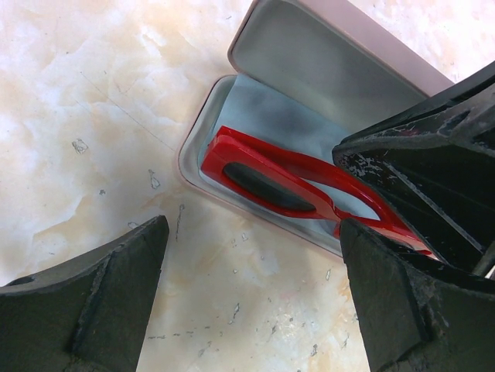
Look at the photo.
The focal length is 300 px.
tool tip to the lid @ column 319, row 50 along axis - 0.042m
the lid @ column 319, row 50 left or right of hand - right
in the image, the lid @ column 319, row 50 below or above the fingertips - above
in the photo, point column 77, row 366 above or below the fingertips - below
